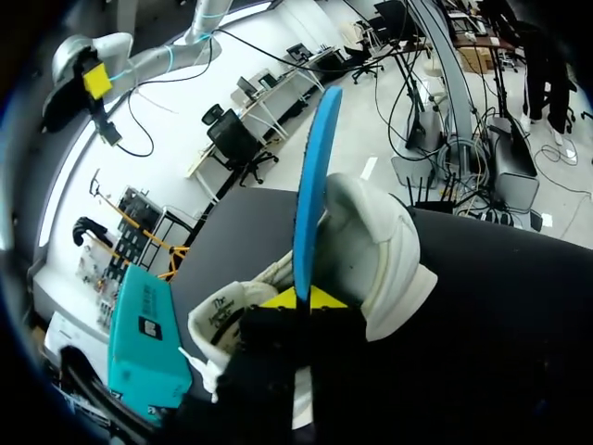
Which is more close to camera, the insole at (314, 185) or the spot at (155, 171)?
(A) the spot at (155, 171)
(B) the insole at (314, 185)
(B)
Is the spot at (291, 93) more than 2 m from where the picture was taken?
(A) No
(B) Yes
(B)
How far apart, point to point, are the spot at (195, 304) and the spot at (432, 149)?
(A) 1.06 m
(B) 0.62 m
(A)
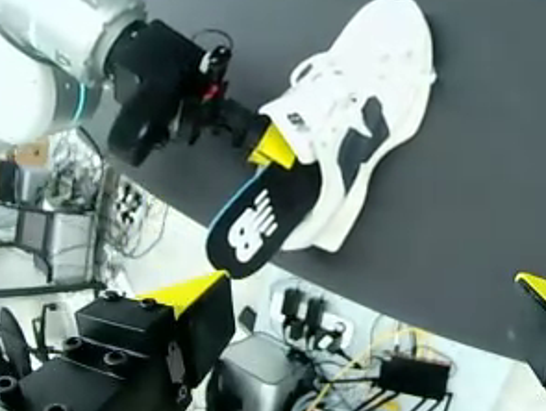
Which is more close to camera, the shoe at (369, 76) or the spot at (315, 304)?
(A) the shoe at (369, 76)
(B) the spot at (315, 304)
(A)
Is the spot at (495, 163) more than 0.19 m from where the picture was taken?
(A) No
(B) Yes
(B)
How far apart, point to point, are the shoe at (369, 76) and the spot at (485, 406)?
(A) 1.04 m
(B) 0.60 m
(A)
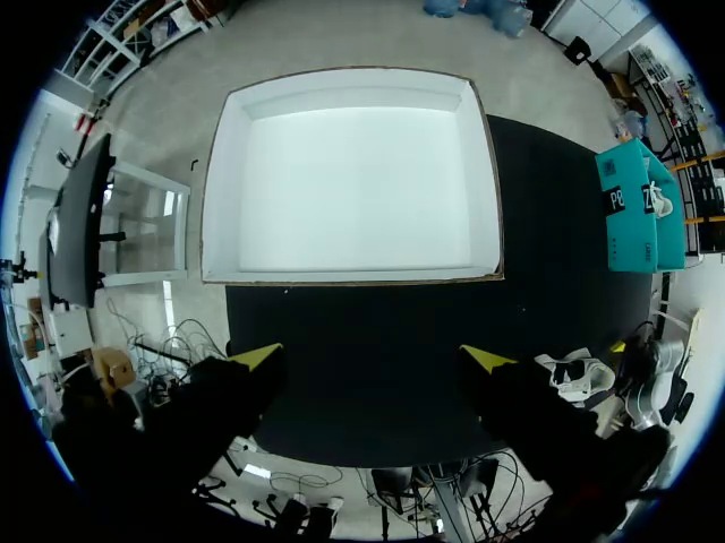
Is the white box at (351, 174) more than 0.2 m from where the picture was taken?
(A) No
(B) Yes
(B)
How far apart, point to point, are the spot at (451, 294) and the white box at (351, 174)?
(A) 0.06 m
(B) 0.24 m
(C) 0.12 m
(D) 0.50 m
(B)
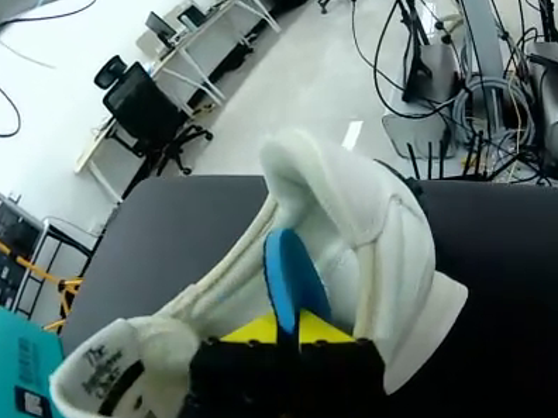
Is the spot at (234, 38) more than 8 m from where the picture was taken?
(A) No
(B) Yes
(A)
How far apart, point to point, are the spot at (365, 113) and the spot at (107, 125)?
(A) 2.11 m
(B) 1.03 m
(A)
